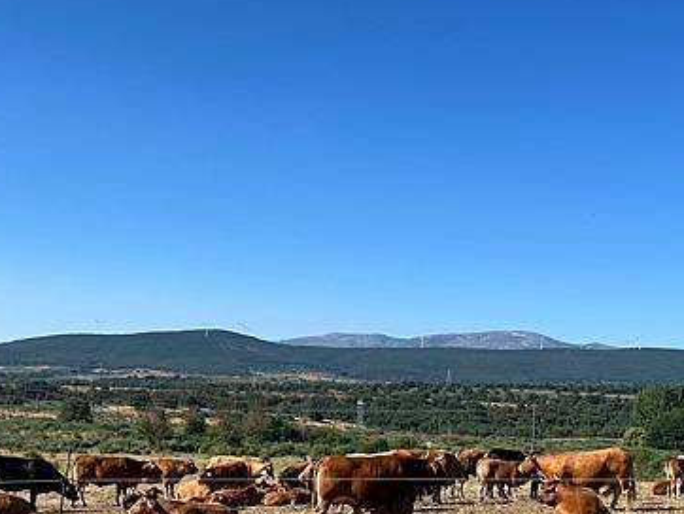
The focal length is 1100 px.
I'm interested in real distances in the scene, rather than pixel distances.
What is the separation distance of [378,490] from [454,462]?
9.05m

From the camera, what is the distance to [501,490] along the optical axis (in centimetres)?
2740

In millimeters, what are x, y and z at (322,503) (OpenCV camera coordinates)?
(-325, 4037, 17930)

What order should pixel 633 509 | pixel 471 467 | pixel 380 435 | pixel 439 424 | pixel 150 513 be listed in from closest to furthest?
pixel 150 513
pixel 633 509
pixel 471 467
pixel 380 435
pixel 439 424

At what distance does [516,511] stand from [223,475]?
27.1ft

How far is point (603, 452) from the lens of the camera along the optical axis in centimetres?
2426

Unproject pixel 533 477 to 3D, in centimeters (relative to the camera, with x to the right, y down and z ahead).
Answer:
(450, 517, 2579)

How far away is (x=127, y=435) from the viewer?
5328 centimetres

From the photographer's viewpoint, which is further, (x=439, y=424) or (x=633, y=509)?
(x=439, y=424)

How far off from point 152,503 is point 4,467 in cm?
900

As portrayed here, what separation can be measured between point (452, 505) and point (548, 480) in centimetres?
216

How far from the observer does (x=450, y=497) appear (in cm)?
2659

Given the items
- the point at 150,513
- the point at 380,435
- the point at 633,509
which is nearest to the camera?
the point at 150,513

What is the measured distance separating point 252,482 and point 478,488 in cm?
861

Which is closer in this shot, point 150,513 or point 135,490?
point 150,513

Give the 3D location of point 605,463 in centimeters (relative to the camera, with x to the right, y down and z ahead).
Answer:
(573, 450, 2389)

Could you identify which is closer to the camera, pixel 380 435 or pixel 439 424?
pixel 380 435

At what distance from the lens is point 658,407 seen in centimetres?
6530

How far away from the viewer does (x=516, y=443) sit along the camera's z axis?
52474 millimetres

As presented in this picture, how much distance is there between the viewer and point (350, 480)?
1858 centimetres

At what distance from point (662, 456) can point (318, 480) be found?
25964 mm

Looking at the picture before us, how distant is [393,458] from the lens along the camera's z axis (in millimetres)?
19607

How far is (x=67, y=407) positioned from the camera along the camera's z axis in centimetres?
6861
